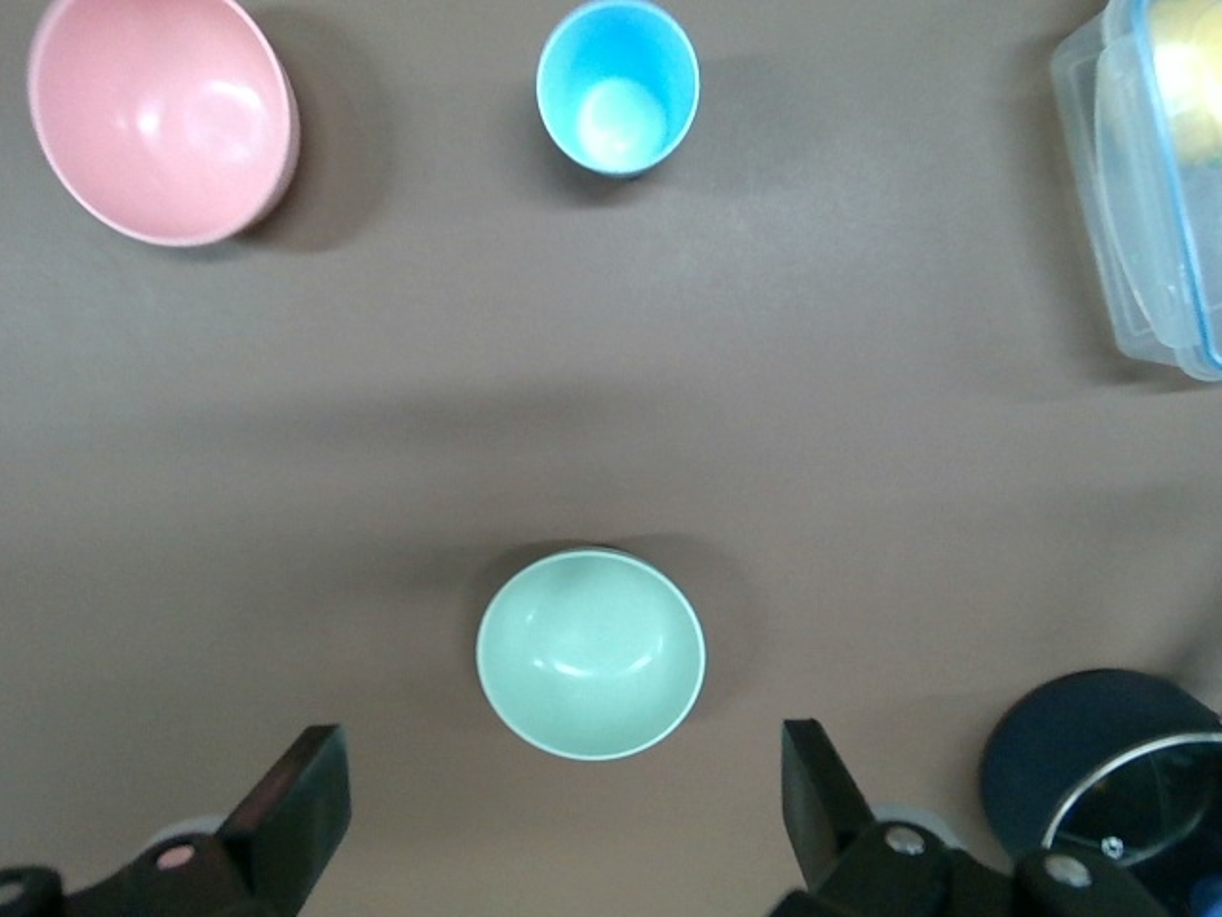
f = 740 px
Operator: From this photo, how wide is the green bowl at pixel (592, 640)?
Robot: Roughly 5.4 in.
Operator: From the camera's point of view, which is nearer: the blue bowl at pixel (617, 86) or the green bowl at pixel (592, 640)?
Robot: The blue bowl.
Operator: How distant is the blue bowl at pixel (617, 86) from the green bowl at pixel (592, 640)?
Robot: Roughly 13.2 in.
